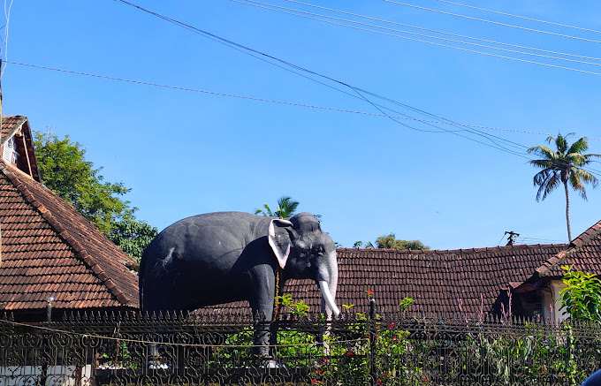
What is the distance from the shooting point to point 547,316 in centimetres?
1842

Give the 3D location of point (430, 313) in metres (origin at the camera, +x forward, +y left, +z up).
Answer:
(18.73, -3.29, -3.03)

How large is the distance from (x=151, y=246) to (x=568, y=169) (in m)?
33.6

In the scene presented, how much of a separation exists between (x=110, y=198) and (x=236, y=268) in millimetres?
20819

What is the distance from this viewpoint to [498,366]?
29.9 feet

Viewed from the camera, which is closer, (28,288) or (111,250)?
(28,288)

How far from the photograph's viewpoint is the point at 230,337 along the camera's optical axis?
902 cm

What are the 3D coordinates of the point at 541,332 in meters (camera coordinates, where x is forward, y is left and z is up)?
(9.48, -3.08, -1.78)

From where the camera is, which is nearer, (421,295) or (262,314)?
(262,314)

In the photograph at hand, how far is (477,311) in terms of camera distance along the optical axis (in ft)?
62.0

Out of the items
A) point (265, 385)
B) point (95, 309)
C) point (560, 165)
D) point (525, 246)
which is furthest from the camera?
point (560, 165)

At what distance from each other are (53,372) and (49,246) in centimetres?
617

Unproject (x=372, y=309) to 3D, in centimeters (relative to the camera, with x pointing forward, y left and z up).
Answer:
(874, -85, -137)

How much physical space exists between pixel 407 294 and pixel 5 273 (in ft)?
32.9

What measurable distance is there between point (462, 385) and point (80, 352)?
15.4 ft

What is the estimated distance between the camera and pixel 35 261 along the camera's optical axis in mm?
14539

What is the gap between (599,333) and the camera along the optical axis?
9680mm

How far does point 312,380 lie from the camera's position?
870 cm

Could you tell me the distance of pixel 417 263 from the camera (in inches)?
822

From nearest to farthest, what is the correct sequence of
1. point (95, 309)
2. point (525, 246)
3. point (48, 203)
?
point (95, 309), point (48, 203), point (525, 246)

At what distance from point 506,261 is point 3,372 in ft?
49.4

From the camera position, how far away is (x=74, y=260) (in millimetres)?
14555

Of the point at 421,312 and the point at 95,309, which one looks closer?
the point at 95,309
